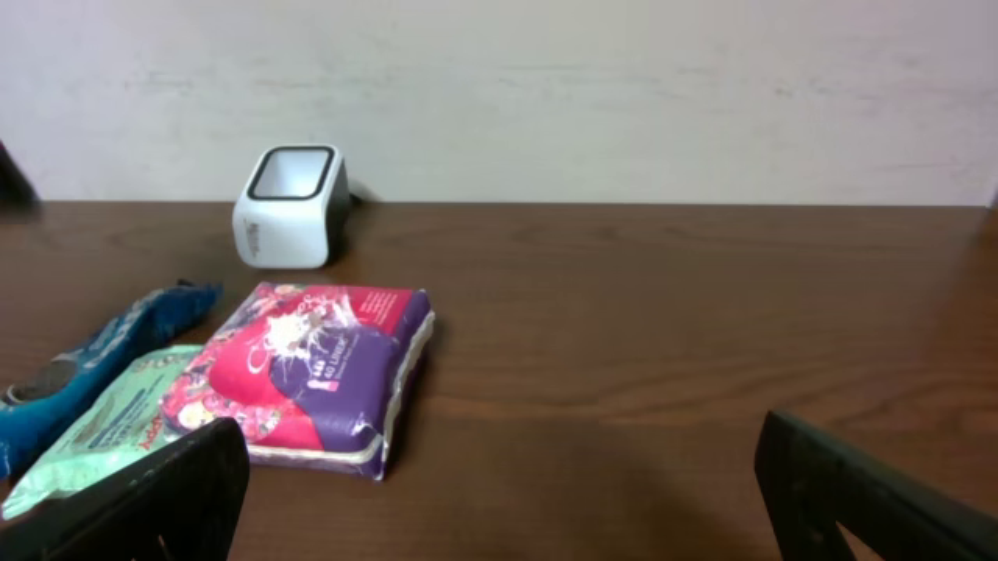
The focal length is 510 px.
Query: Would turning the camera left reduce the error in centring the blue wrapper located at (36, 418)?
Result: Yes.
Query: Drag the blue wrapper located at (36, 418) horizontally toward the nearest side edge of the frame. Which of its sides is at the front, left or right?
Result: Left.
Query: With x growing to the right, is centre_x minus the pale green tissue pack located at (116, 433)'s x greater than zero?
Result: Yes.
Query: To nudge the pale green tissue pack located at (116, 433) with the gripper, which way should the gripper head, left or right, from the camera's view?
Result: Left.
